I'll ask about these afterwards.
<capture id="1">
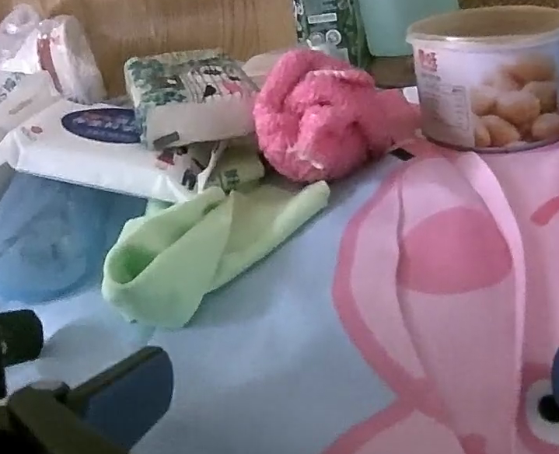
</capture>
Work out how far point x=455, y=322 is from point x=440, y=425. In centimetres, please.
They're about 3.8cm apart.
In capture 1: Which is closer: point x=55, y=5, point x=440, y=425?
point x=440, y=425
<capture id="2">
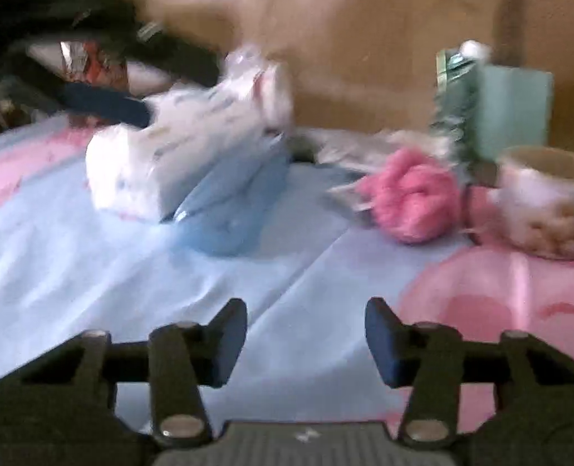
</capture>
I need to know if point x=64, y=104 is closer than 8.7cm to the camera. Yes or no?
No
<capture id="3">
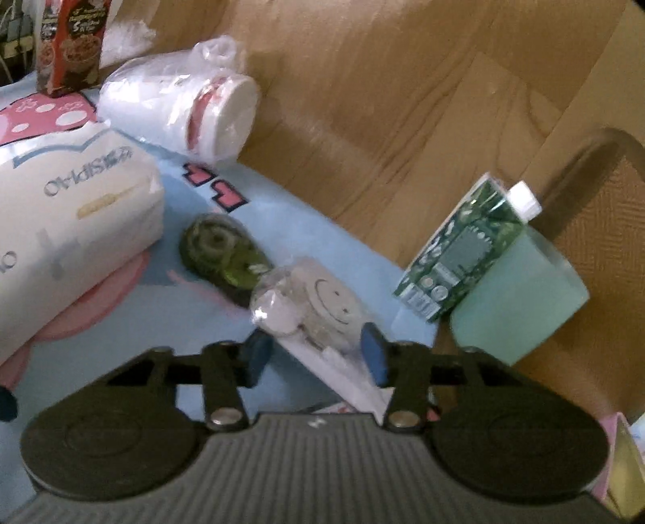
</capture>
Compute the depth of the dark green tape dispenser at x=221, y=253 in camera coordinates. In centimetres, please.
The depth is 17.1cm.
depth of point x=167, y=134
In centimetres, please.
20.5cm or so.
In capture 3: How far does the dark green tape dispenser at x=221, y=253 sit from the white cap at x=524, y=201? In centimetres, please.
Close to 19.8cm.
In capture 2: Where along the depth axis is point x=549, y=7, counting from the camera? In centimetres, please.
Roughly 34.2cm.
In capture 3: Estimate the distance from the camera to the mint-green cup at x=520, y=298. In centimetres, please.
Roughly 17.0cm from the viewpoint.
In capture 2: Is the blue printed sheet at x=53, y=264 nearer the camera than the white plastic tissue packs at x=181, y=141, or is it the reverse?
It looks like the blue printed sheet is nearer.
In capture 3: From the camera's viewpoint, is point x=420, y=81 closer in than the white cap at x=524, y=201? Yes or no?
No
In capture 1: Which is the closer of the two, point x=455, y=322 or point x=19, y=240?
Point x=455, y=322.
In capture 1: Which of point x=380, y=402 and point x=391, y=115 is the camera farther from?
Point x=391, y=115 is deeper.
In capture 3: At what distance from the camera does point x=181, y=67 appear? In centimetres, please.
Close to 19.7cm.
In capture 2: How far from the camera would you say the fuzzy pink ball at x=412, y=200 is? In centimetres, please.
25.2cm.
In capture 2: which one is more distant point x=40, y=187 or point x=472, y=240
Point x=40, y=187, it's more distant.
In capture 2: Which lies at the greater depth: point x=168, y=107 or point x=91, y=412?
That would be point x=168, y=107.
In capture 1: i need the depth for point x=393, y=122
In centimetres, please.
Estimated at 26.2cm.
